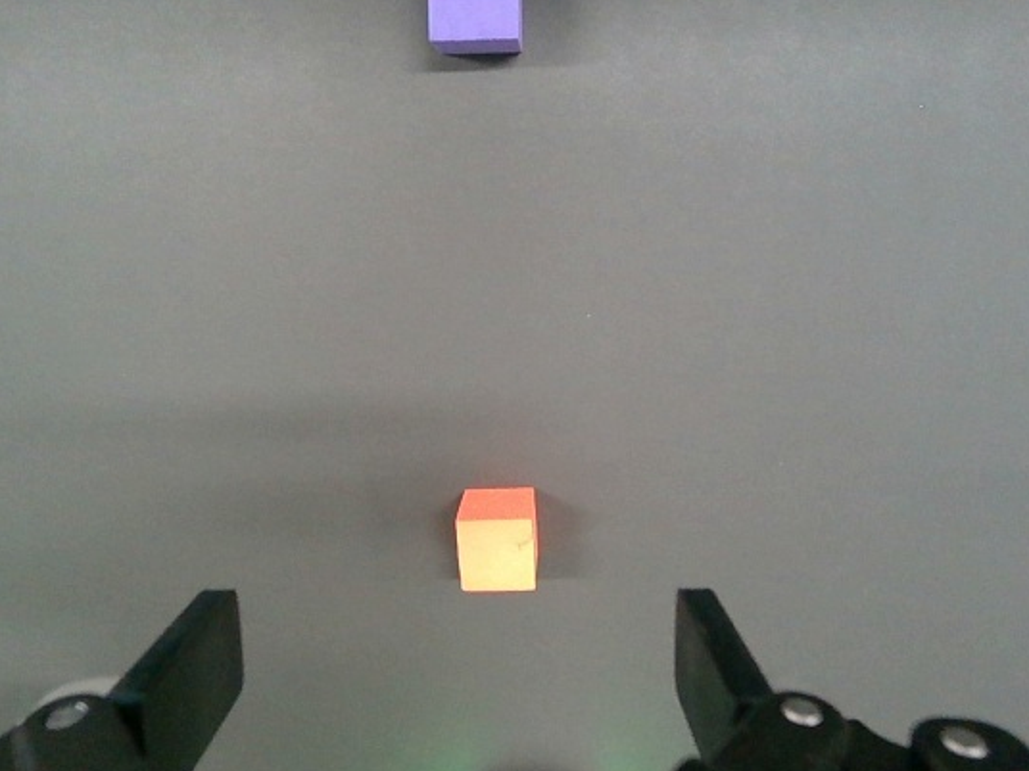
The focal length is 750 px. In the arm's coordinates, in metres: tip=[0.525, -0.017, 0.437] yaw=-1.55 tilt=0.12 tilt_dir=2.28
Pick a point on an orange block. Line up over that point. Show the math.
Orange block: at (498, 518)
Going straight down, the gripper lands at: (526, 319)
Offset right in the picture ~ -0.022 m
Offset up in the picture ~ -0.152 m
Picture right, in the arm's axes = (cos(yaw), sin(yaw)) = (cos(-1.55), sin(-1.55)) = (0.021, -1.000)
Picture up, in the arm's axes = (-sin(yaw), cos(yaw)) = (1.000, 0.021)
Move = offset right * picture right + offset up * picture up = -0.022 * (0.021, -1.000) + (-0.152) * (1.000, 0.021) = (-0.152, 0.019) m
Target = tip + move = (0.525, -0.017) + (-0.152, 0.019) = (0.373, 0.002) m
Length of the move = sqrt((-0.152)**2 + 0.019**2) = 0.153 m
Lined up before the move (within 0.02 m)? 0.153 >= 0.02, so no
